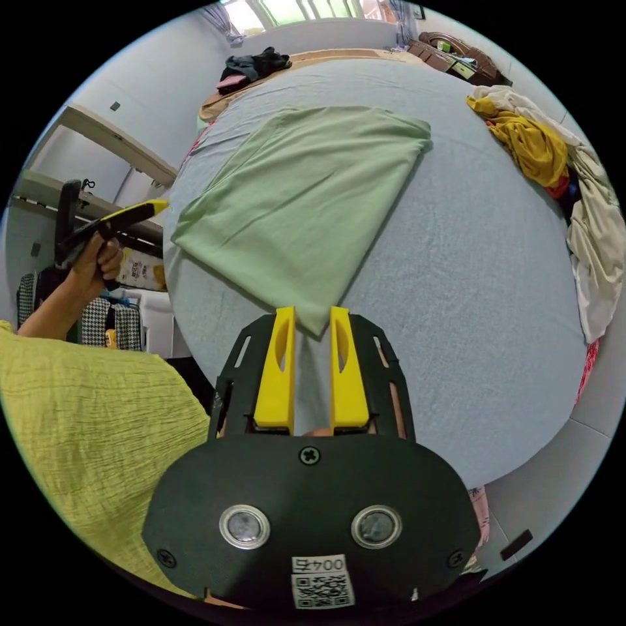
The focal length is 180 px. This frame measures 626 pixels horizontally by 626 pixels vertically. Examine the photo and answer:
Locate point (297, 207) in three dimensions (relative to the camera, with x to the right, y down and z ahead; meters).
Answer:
(-0.022, -0.159, 0.231)

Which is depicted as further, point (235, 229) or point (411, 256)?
point (235, 229)

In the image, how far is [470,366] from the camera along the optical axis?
0.589ft

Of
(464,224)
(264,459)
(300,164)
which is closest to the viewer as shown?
(264,459)

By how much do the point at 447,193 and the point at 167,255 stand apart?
526mm

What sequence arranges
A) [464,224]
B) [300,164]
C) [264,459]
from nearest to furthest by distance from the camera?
[264,459] < [464,224] < [300,164]

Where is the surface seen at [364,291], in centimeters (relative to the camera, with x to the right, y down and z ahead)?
(6.3, -3.4, 21.7)

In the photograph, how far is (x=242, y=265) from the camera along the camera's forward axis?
23.9 cm

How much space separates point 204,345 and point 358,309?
0.232 m

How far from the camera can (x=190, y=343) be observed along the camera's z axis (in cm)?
25.7

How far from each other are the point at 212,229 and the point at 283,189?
13.4 cm

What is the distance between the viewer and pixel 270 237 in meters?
0.236

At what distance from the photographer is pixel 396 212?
0.687 ft

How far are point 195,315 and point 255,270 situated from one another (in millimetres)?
129

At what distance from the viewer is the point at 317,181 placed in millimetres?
225

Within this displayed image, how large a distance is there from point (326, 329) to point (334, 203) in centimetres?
17.1

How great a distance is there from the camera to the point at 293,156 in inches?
8.95

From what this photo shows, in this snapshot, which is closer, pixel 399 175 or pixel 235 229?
pixel 399 175

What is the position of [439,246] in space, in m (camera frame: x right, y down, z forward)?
(0.167, -0.097, 0.195)

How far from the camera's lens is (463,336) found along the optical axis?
18.5 centimetres

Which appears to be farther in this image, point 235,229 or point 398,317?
point 235,229

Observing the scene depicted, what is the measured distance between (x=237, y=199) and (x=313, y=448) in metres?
0.334

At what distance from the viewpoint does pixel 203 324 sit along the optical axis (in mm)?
252
